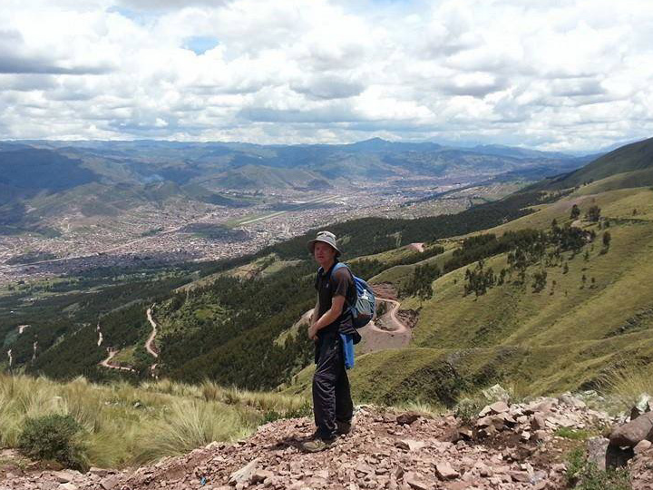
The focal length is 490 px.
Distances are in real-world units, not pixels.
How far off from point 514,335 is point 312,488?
53663 mm

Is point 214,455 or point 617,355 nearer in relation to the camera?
point 214,455

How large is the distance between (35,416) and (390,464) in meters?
7.06

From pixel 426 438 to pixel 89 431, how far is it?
6574 millimetres

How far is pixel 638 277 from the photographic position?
60322mm

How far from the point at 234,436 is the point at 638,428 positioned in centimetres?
647

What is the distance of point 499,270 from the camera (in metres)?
73.3

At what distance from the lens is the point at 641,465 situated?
18.7 ft

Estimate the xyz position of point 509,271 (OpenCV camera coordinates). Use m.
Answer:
(26.47, 3.92, 71.55)

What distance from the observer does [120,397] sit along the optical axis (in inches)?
568

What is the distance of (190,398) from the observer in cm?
1423

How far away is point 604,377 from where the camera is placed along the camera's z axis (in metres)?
19.2

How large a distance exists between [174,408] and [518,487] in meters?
7.42

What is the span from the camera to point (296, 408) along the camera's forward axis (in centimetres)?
1306

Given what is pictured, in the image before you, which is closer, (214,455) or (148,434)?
(214,455)

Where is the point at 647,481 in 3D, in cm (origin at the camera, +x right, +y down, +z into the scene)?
(347, 256, 538)

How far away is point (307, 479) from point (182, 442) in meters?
3.53

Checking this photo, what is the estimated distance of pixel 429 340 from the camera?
2291 inches

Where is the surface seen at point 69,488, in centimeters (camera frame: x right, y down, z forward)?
(-384, 364, 719)

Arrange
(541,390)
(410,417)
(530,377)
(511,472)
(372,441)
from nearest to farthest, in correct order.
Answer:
(511,472)
(372,441)
(410,417)
(541,390)
(530,377)

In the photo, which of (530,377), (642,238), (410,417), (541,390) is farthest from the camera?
(642,238)

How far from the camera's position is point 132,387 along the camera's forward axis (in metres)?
17.1

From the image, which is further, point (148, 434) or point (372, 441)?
point (148, 434)
